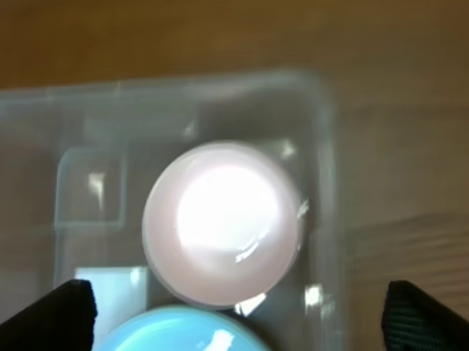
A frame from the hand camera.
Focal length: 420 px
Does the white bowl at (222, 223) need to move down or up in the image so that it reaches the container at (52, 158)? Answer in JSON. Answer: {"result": "up"}
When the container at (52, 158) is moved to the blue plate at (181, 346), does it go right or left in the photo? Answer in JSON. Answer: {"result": "right"}
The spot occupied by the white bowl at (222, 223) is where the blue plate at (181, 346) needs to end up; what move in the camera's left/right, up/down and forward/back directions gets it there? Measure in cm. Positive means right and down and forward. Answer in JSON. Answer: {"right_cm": 3.5, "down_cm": -10.9, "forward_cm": -2.8}
